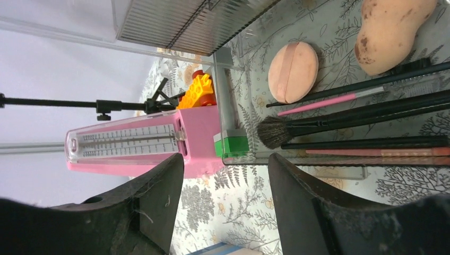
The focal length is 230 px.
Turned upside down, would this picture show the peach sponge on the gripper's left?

yes

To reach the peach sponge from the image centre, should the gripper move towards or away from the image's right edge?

towards

